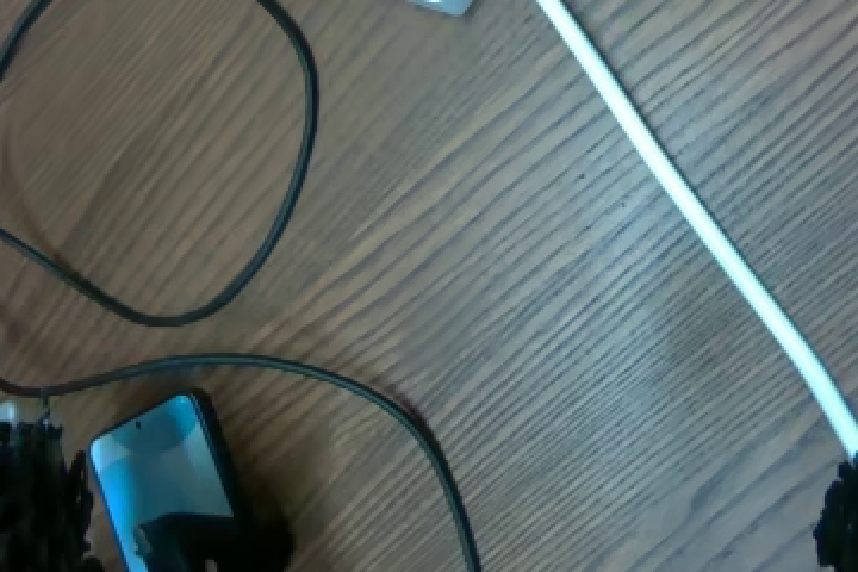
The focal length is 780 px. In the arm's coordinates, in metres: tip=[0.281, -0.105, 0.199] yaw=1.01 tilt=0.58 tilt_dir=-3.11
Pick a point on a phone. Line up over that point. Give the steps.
Phone: pixel (160, 461)
Where the gripper would land: (667, 315)
Offset right in the image ≈ -0.231 m
Offset up in the image ≈ -0.078 m
Image right, in the arm's axes = (cos(yaw), sin(yaw)) = (cos(1.01), sin(1.01)) = (0.532, 0.847)
Image up, in the arm's axes = (-sin(yaw), cos(yaw)) = (-0.847, 0.532)
Move = offset right × image right + offset up × image up = -0.231 × (0.532, 0.847) + (-0.078) × (-0.847, 0.532) = (-0.057, -0.237) m
New position = tip + move = (0.281, -0.105) + (-0.057, -0.237) = (0.224, -0.342) m
Distance to move = √((-0.057)² + (-0.237)²) = 0.244 m
Lined up before moving (within 0.02 m)? 0.244 ≥ 0.02, so no
